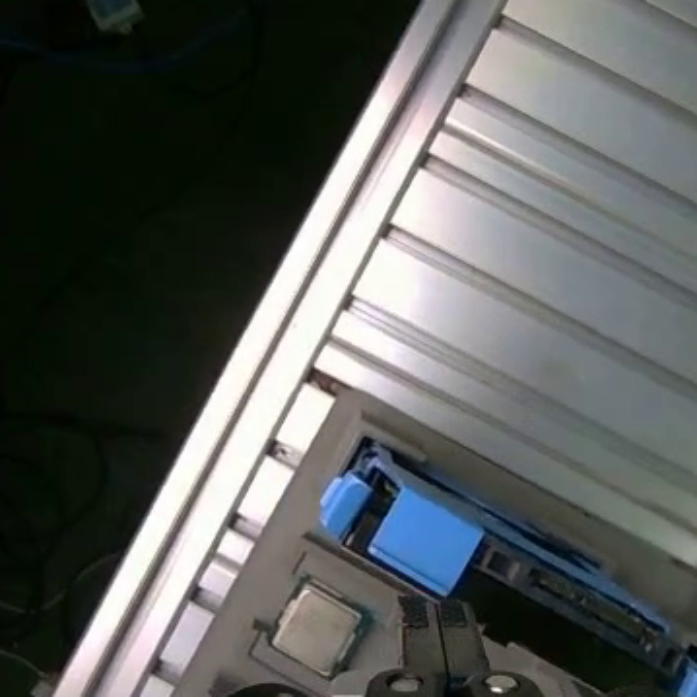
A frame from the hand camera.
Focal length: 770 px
The processor chip at <319, 626> — how wide is it in reality in centimetres? Format: JSON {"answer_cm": 3.6}
What depth does the camera see the processor chip at <319, 626> at in centimetres? Format: JSON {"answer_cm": 34.9}
